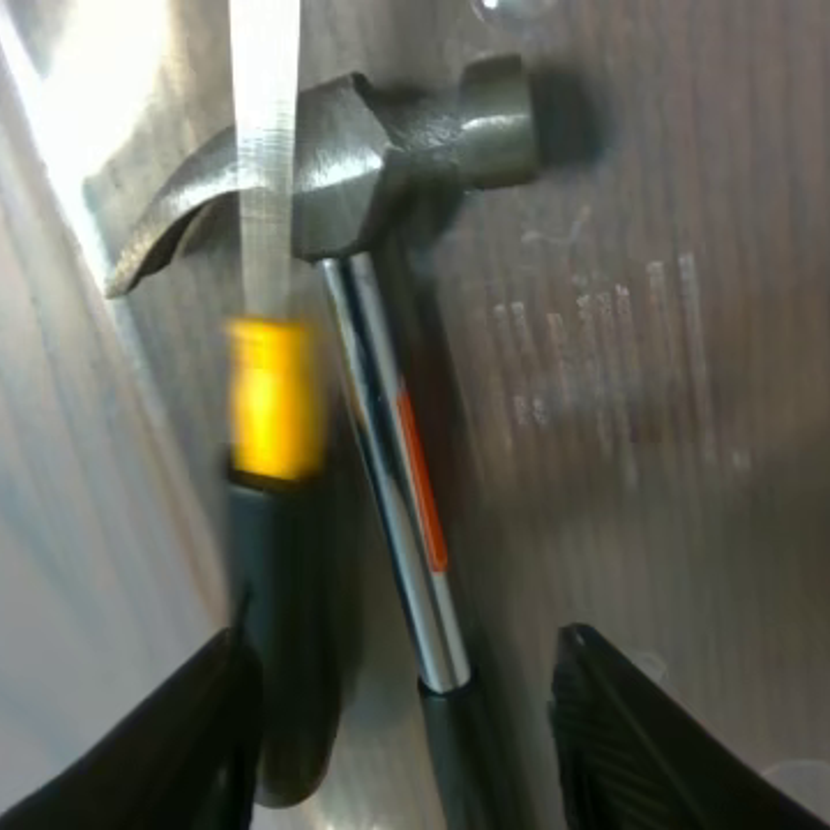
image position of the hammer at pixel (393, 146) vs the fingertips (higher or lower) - higher
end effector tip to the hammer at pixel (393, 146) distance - 7 cm
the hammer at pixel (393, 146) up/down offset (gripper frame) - 6 cm up
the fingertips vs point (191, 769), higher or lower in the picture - higher
